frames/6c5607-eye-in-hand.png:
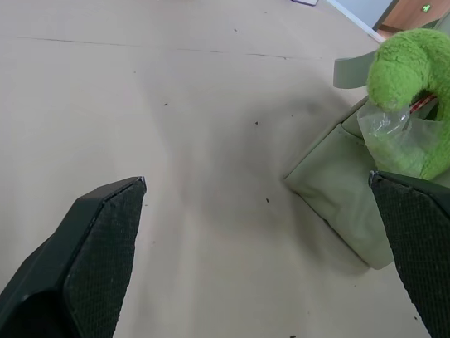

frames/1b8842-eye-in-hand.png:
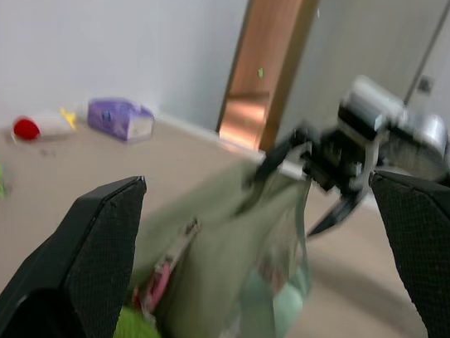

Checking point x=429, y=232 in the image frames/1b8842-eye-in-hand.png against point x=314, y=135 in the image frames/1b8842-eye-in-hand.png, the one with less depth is point x=429, y=232 in the image frames/1b8842-eye-in-hand.png.
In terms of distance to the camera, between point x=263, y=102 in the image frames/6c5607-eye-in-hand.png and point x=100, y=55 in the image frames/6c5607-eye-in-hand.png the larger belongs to point x=263, y=102 in the image frames/6c5607-eye-in-hand.png.
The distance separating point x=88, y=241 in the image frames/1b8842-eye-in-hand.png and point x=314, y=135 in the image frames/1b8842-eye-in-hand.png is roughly 0.310 m.
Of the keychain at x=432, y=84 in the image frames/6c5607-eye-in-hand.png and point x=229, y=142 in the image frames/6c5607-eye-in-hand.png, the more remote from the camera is point x=229, y=142 in the image frames/6c5607-eye-in-hand.png.
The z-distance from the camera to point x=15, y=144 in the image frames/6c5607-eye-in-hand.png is 0.178 m.
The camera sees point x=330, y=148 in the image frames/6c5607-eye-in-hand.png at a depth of 0.218 m.
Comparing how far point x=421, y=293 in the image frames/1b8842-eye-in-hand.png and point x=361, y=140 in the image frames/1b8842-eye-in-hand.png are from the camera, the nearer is point x=421, y=293 in the image frames/1b8842-eye-in-hand.png.
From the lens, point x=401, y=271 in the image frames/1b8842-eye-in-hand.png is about 0.084 m away.
